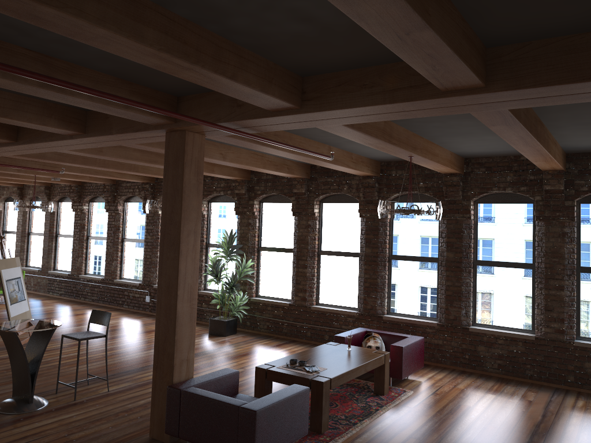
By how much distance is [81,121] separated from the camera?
579 centimetres

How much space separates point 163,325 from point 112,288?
338 inches

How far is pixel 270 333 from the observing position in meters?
10.2

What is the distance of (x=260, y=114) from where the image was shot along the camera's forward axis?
14.7 ft

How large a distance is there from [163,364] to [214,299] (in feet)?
17.6

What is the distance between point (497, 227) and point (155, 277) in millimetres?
7852

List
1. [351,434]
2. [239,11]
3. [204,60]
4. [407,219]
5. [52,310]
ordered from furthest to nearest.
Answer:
[52,310]
[407,219]
[351,434]
[204,60]
[239,11]

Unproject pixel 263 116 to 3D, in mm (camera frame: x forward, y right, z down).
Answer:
(4447, -279, -711)

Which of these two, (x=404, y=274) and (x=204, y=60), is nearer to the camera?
(x=204, y=60)

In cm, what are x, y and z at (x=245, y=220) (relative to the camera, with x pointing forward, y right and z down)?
(1075, -105, 47)

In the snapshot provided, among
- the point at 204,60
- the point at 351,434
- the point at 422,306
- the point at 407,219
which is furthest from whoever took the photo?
the point at 422,306

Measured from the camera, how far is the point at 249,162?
27.3ft

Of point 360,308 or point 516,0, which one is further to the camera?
point 360,308

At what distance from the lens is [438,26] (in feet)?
8.49

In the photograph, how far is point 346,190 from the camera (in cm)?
944

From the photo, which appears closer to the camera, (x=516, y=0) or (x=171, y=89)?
(x=516, y=0)

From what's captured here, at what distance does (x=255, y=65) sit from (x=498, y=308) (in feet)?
20.3

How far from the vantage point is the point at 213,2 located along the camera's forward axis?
9.50 feet

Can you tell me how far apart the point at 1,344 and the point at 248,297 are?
4472 mm

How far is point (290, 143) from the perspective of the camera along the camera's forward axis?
6.71m

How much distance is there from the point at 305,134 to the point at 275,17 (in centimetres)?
371

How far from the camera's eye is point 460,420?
5.89 m

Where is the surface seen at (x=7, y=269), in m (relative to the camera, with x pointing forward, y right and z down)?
(7.16, -4.04, 1.01)
